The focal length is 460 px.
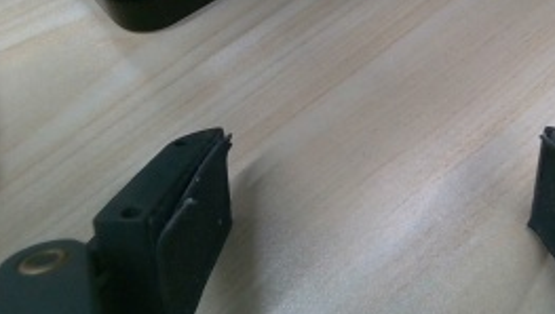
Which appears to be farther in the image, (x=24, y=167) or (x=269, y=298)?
(x=24, y=167)

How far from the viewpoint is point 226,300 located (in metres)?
0.101

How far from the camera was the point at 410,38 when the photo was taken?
0.127 meters

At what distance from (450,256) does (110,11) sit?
0.367 feet

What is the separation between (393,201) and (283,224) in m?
0.026

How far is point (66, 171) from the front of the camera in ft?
0.392

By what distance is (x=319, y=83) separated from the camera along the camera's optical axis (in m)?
0.123

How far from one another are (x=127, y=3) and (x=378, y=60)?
0.231ft

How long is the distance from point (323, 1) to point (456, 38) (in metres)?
0.041

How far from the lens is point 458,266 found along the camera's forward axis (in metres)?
0.098

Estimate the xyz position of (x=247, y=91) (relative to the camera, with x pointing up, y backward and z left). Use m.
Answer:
(0.018, -0.124, 0.007)

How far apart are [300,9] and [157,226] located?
9.1 centimetres

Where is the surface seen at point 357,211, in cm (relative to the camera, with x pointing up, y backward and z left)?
(-1.3, -10.6, -1.9)

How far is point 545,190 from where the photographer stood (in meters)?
0.082

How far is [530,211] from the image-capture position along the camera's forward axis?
10.0 centimetres

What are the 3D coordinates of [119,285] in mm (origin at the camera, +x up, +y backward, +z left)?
(-17, -67, 21)

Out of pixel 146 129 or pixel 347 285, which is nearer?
pixel 347 285

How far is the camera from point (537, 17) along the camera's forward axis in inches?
4.96

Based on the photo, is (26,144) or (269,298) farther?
(26,144)

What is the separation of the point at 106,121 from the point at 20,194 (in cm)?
2.6

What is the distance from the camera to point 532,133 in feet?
0.360
